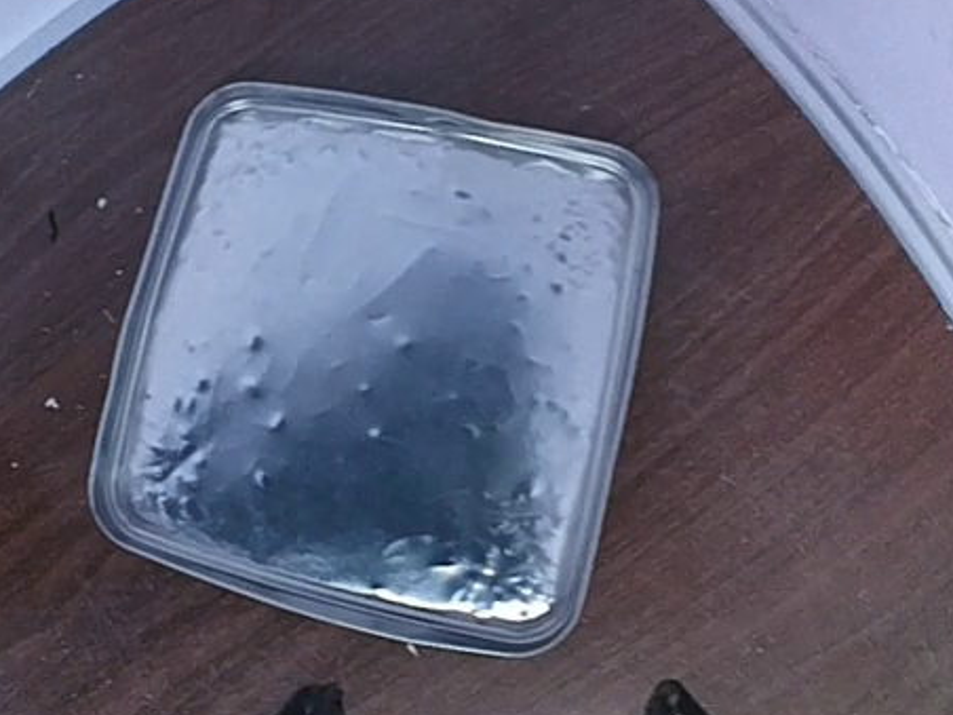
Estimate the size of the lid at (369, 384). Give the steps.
Physical size ≈ 19.3 cm
Opposite edges: (321, 616), (428, 110)
Apparent size = √((428 - 321)² + (616 - 110)²) = 517 px
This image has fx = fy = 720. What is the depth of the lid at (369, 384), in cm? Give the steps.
Distance = focal length · physical size / apparent size = 720 · 19.3 / 517 = 26.9 cm
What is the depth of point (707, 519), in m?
0.24
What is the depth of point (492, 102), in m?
0.28
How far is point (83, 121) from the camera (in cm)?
28.1
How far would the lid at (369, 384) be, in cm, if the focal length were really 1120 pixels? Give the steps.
Distance = focal length · physical size / apparent size = 1120 · 19.3 / 517 = 41.8 cm
